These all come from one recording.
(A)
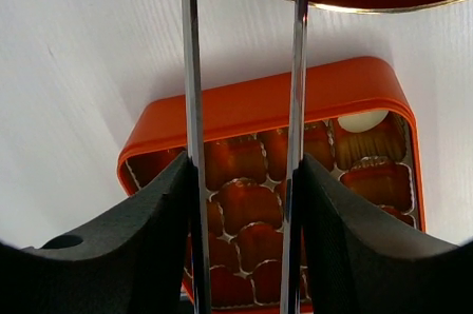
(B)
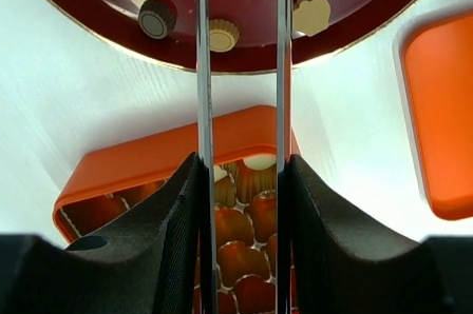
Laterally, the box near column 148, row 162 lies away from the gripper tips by 7.2 centimeters to the left.
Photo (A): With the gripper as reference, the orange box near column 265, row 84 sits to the right.
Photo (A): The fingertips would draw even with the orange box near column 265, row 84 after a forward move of 10.6 centimeters.
